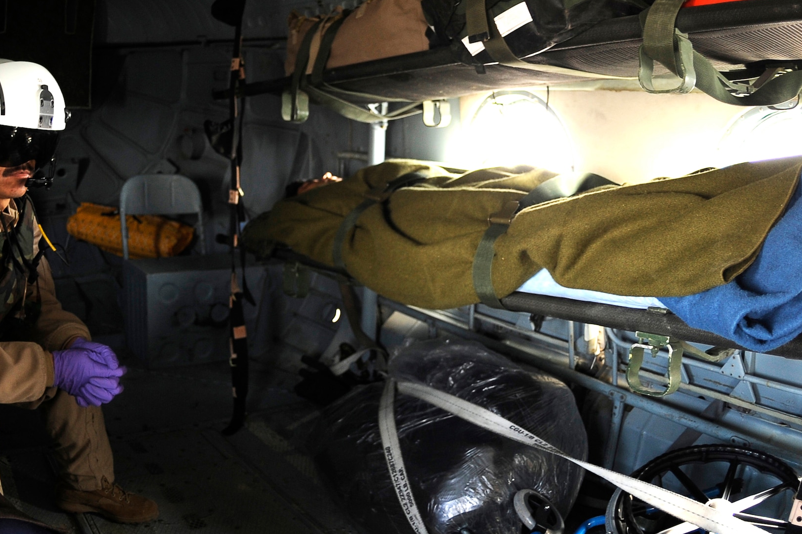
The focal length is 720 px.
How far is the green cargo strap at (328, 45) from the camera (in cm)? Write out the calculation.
Opposite edges: (343, 10), (312, 84)
Real size ~ 35.1 cm
Size in pixels = sqrt((343 - 312)**2 + (84 - 10)**2) = 80 px
Distance from the camera = focal length * real size / size in pixels = 720 * 35.1 / 80 = 315.9 cm
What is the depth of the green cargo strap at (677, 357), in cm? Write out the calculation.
Opposite edges: (635, 332), (735, 351)
Real size ~ 30.1 cm
Size in pixels = sqrt((735 - 635)**2 + (351 - 332)**2) = 102 px
Distance from the camera = focal length * real size / size in pixels = 720 * 30.1 / 102 = 212.5 cm
